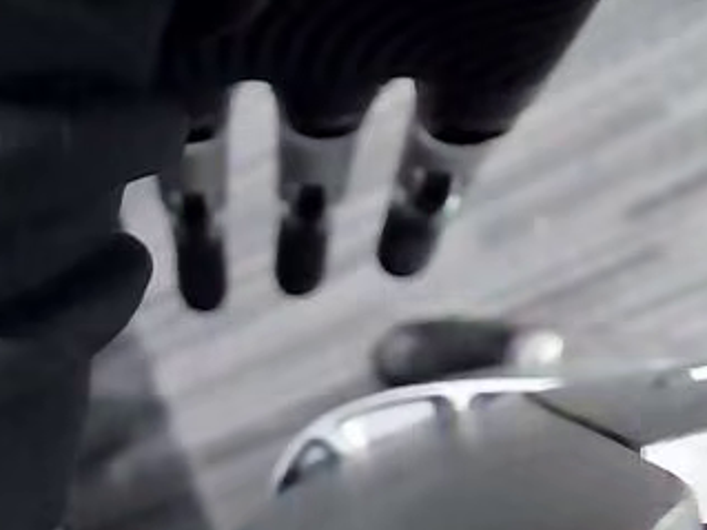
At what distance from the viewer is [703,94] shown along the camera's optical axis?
57.8 centimetres

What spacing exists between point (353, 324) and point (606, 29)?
0.305 metres

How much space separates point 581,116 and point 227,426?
1.290 feet

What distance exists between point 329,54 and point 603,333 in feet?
1.675

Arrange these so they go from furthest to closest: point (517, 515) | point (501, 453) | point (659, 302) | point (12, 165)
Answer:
point (659, 302), point (501, 453), point (517, 515), point (12, 165)

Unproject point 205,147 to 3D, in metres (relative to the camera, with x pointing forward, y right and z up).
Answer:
(0.138, -0.030, 0.023)

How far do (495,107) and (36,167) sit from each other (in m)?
0.085

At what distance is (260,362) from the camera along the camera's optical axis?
59.9 cm

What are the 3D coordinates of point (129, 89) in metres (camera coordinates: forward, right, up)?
(0.056, -0.018, 0.014)

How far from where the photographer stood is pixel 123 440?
1.998 feet

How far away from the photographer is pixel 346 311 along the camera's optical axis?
1.948 feet

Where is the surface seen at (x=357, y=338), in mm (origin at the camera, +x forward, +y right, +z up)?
(588, 3, -64)

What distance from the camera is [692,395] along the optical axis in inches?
6.79

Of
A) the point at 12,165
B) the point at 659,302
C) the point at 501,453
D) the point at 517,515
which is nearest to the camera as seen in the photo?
the point at 12,165

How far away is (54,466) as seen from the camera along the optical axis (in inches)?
2.67

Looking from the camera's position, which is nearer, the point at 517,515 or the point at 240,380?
the point at 517,515

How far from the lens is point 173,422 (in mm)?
603

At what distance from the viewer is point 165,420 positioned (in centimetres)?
60.5

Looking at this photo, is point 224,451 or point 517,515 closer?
point 517,515

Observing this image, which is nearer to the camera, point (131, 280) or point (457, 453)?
point (131, 280)

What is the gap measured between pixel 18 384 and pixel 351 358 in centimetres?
53.4

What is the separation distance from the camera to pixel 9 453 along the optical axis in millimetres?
60

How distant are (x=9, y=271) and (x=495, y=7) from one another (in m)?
0.064
